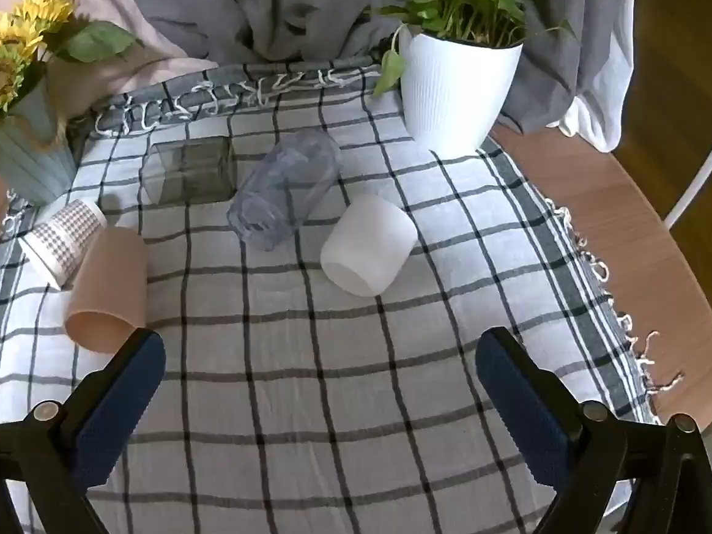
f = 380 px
### Before I pick it up, is the white cup located at (374, 236) wider than 8.4cm? True or false?
False

### Which is further off, the white cup located at (374, 236) or the checked cloth located at (319, 440)?
white cup

### How far is the checked cloth located at (319, 440) from the white cup located at (374, 236)? I need it in centimeters.
16

